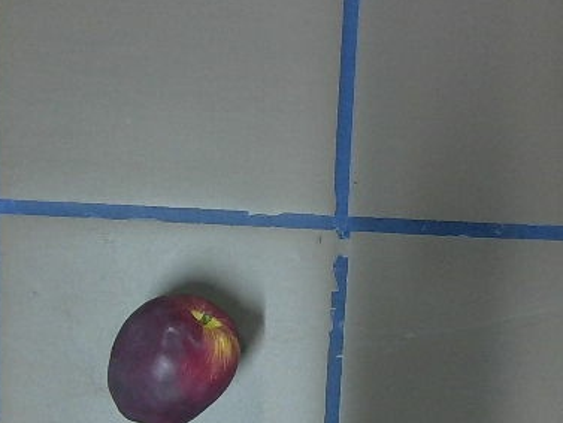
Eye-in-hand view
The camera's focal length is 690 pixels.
Question: How far is the dark red apple at (170,359) from where the picture was taken, in millimetres?
Answer: ~408 mm

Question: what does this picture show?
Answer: it shows a dark red apple-like fruit on a grey surface marked with crossing lines of blue tape.

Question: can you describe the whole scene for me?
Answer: a dark red fruit that looks like an apple, with a yellow patch near its stem, sits on a plain grey surface toward the lower left. strips of blue tape cross the surface and split it into four sections. the other sections look empty.

Question: Estimate the true distance between point (296,395) and the dark red apple at (170,359). Report lengths in millimetres.
Answer: ~106 mm

Question: How far is point (132,72) from point (211,349), in millimetres?
Answer: ~190 mm

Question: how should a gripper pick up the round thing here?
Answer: gently, around its sides

